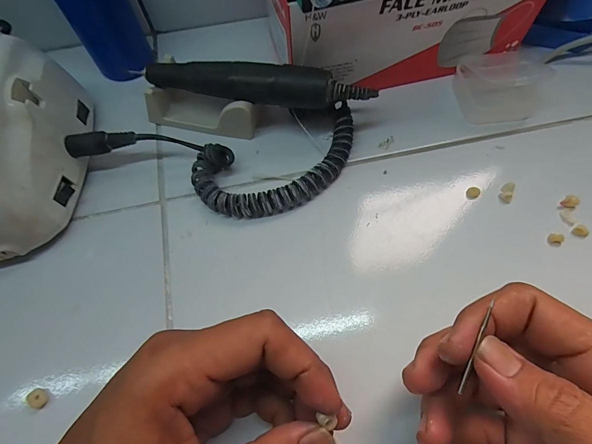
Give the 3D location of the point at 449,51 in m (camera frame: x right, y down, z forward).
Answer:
(0.123, -0.136, 0.275)

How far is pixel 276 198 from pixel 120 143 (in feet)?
0.380

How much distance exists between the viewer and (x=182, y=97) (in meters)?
0.296

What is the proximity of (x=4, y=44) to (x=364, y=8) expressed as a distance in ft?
0.762

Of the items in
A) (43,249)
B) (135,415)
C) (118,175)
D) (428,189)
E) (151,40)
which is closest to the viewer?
(135,415)

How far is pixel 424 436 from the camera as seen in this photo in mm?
151

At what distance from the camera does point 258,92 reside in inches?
9.87

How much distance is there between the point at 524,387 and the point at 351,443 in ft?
0.333

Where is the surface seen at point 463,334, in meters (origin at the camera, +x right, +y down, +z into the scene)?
(0.071, 0.048, 0.144)

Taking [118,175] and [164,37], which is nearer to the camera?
[118,175]

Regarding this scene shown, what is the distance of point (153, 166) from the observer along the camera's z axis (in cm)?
27.4

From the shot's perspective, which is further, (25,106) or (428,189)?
(428,189)

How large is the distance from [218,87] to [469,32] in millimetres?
196

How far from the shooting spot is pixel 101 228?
0.848 feet

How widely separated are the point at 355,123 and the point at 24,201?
0.237m

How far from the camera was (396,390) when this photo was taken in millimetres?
195

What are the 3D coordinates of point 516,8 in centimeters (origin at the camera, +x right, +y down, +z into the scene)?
(16.4, -15.9, 25.6)

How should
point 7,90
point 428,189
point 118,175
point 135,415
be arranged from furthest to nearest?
point 428,189
point 118,175
point 7,90
point 135,415

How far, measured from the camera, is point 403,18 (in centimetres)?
24.0

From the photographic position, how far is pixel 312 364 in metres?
0.149

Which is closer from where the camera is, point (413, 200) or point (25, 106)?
point (25, 106)

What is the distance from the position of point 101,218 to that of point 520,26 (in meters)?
0.357

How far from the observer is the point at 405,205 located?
2.494ft
